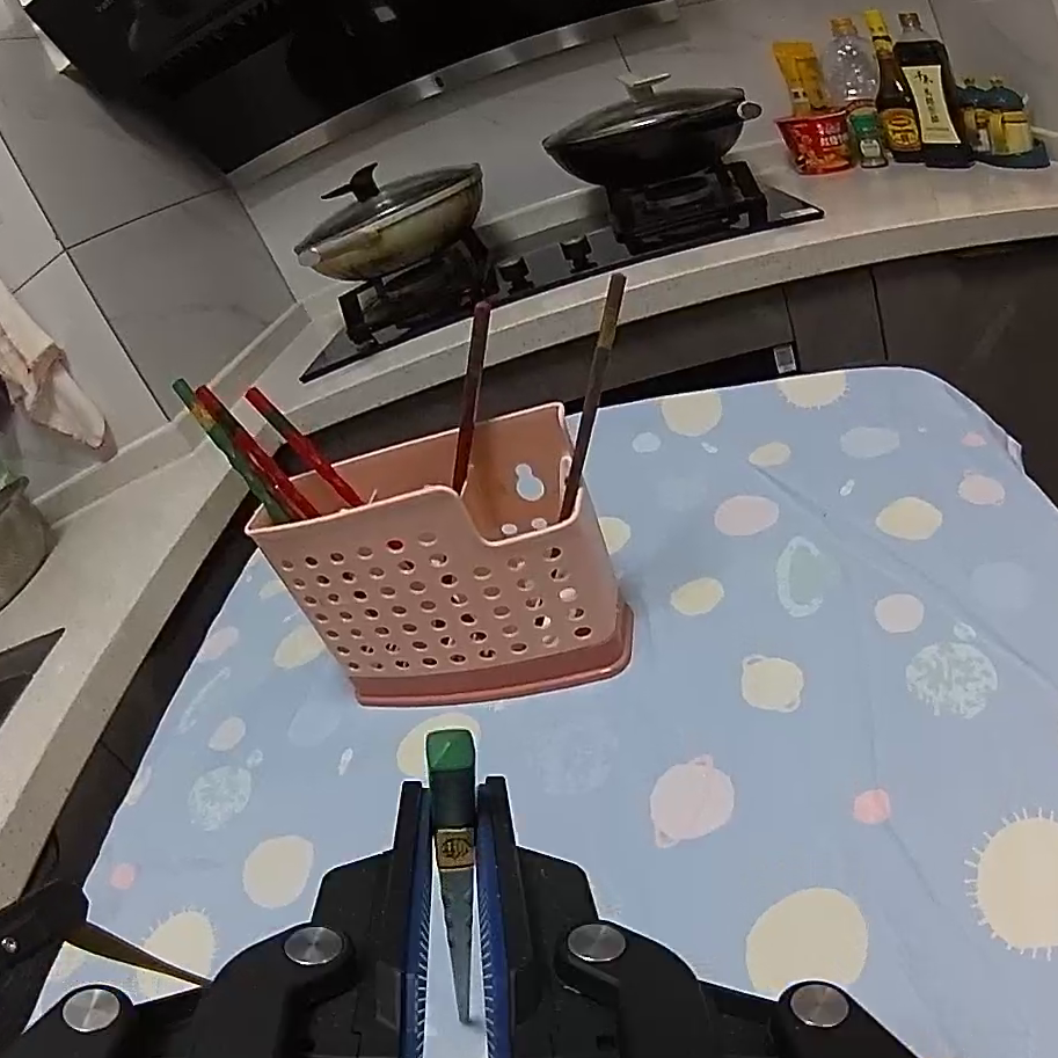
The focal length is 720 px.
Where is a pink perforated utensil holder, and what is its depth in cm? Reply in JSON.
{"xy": [442, 599], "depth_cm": 38.7}
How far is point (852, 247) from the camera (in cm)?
64.3
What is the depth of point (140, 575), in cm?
67.1
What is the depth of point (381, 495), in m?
0.423
